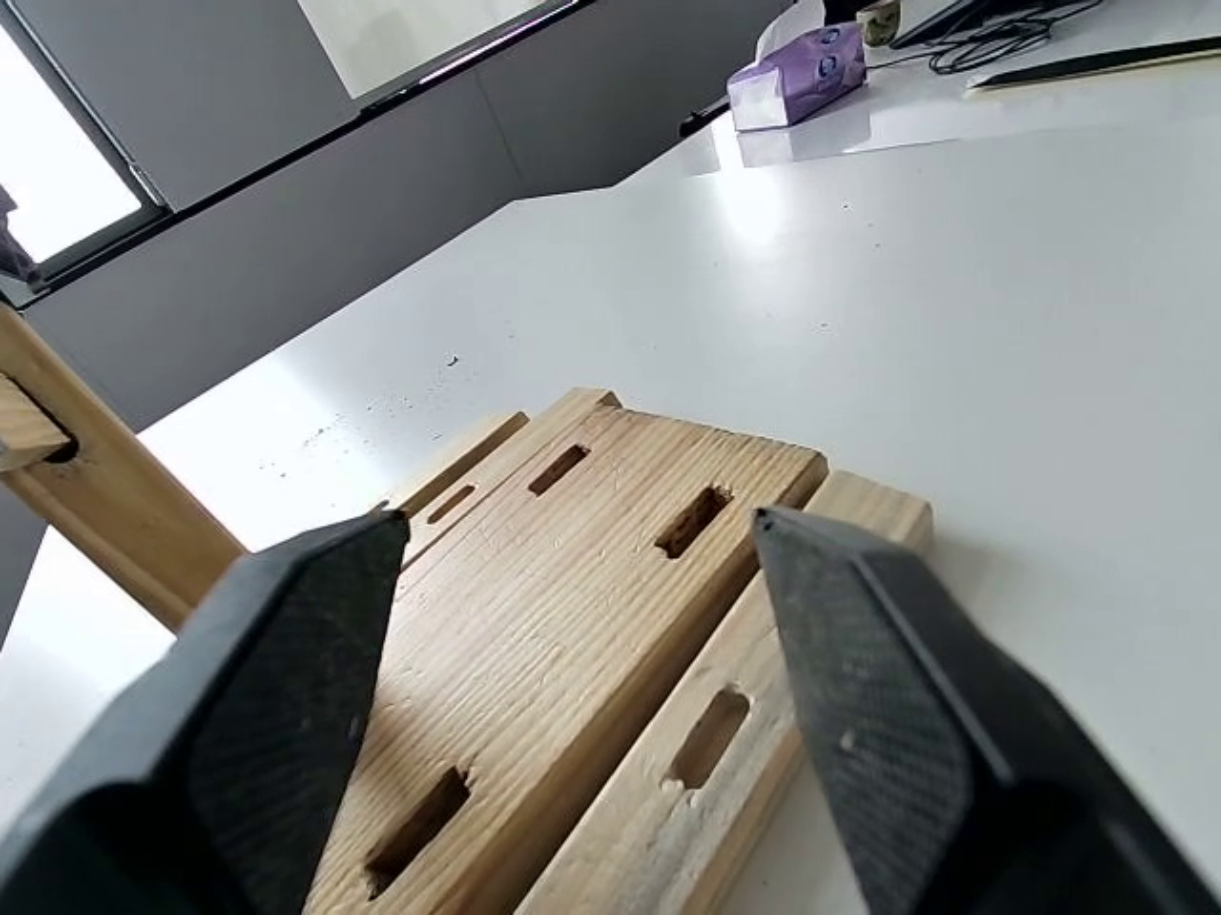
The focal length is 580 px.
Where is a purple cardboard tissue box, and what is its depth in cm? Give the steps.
Position in the image: (815, 67)
Edges: (781, 49), (816, 110)
Span in pixels = √((816 - 781)² + (110 - 49)²) = 70 px
True span ≈ 7.5 cm
Depth = focal length · true span / span in pixels = 580 · 7.5 / 70 = 62.1 cm
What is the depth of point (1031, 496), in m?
0.193
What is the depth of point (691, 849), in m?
0.136
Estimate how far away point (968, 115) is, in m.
0.466
